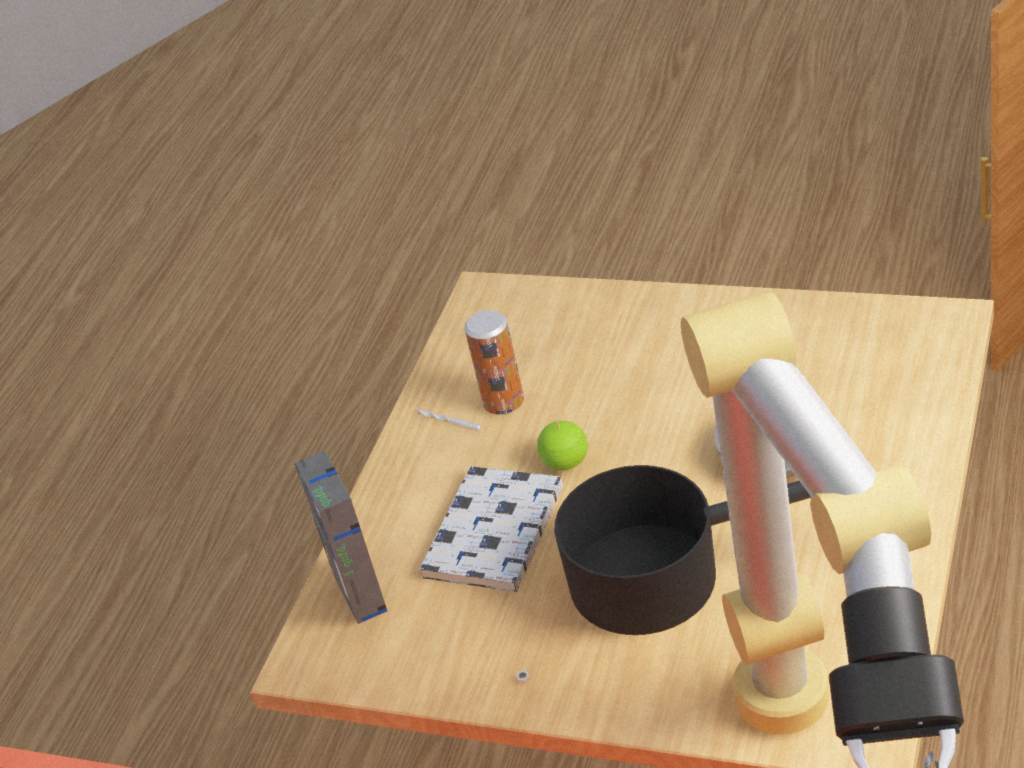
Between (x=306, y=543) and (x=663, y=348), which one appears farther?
(x=306, y=543)

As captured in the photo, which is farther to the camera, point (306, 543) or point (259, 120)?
point (259, 120)

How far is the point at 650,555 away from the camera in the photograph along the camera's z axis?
2.028m

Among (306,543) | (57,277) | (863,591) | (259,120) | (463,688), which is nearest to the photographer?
(863,591)

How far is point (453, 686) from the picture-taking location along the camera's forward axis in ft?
6.361

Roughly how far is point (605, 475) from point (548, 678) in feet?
0.785

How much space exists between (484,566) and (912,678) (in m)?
0.703

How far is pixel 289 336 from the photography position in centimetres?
356.4

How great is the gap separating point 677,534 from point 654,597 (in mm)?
153

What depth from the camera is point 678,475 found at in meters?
1.987

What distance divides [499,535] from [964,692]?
0.924 m

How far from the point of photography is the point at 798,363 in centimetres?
223.4

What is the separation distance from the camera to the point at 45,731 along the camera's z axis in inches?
113.84

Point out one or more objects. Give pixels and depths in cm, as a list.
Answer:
- box (341, 536): 194.5 cm
- pot (638, 541): 204.7 cm

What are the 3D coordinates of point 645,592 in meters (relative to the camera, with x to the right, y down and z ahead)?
(0.141, 0.221, 1.900)

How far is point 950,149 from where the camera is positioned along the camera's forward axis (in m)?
3.651

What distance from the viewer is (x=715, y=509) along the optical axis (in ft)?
6.353

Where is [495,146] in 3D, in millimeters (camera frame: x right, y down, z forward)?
(-36, -523, 3951)
